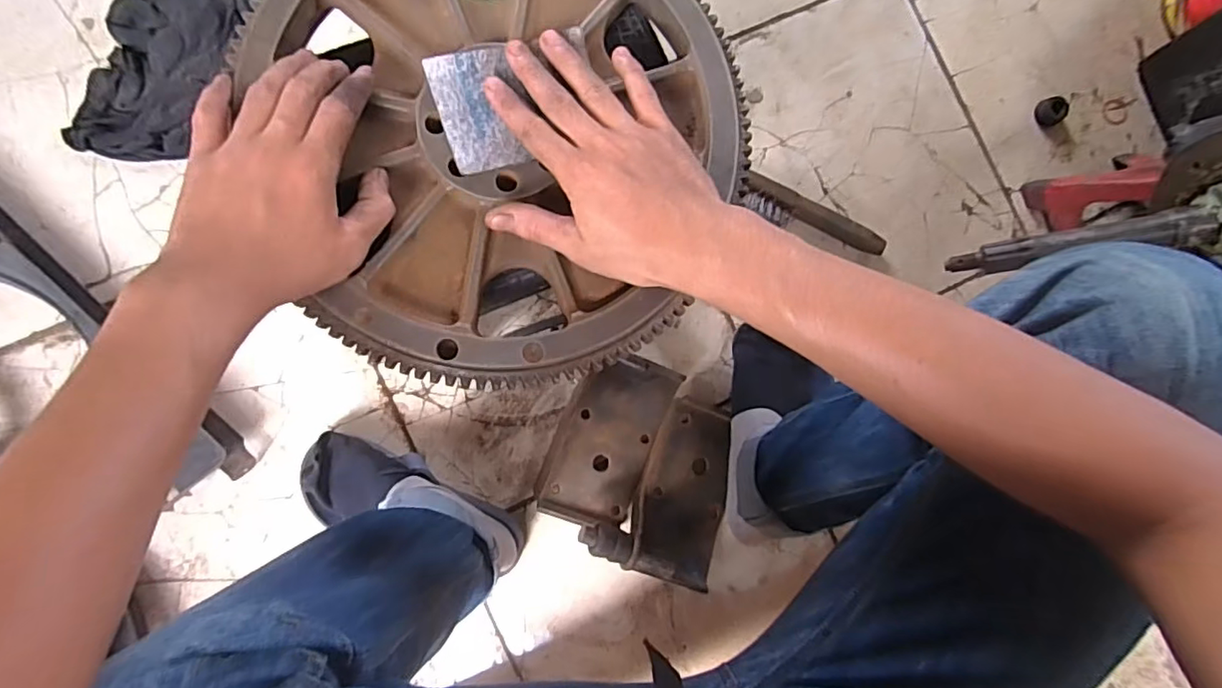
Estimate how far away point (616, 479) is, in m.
0.630
